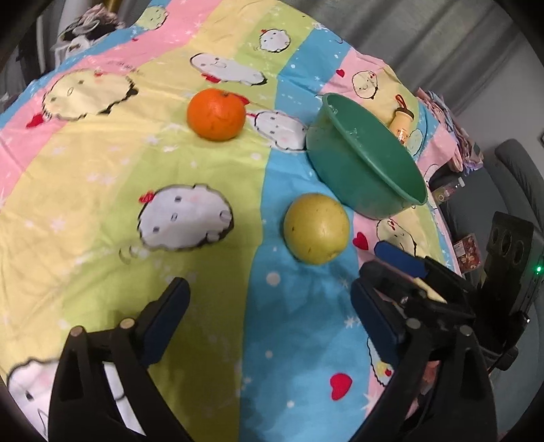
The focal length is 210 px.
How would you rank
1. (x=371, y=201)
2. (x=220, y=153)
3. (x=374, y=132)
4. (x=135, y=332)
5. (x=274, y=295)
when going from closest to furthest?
1. (x=135, y=332)
2. (x=274, y=295)
3. (x=220, y=153)
4. (x=371, y=201)
5. (x=374, y=132)

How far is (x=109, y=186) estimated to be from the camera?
127 millimetres

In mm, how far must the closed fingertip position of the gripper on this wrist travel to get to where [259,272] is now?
24

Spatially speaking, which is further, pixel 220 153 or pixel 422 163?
pixel 422 163

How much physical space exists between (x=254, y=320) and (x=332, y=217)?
0.092 metres

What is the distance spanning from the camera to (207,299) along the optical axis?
0.403 feet

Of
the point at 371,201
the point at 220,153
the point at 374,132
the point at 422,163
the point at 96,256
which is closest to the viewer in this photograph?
the point at 96,256

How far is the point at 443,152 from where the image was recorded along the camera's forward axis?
569 mm

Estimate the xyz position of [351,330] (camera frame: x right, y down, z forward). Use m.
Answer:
(0.068, 0.095, 0.156)

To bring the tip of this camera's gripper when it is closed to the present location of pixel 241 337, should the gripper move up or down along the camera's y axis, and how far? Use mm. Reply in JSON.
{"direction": "down", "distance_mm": 39}

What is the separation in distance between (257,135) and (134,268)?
20.4cm

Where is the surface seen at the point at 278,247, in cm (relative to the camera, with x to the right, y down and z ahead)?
(0.5, 2.0, 17.1)

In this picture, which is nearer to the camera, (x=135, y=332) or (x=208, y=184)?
(x=135, y=332)

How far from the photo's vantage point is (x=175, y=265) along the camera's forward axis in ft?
0.403

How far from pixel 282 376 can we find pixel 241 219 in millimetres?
125

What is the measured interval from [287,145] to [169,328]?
0.810 ft

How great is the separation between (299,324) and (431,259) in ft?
0.506

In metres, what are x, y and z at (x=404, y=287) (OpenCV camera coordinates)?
(0.087, 0.043, 0.113)

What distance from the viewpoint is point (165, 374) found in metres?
0.083

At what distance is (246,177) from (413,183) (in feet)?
0.883

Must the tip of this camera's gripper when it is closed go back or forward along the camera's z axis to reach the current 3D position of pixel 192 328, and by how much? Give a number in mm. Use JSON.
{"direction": "back", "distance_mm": 23}

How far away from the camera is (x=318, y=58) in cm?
40.9

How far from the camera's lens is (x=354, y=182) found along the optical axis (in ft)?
0.706

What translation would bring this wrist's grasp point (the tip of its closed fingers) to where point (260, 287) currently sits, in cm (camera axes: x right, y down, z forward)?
(-0.9, 1.2, 1.5)

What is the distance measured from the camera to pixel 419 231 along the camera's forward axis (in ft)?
1.101

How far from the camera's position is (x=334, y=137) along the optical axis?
206 mm

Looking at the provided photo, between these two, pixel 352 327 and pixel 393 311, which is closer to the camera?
pixel 393 311
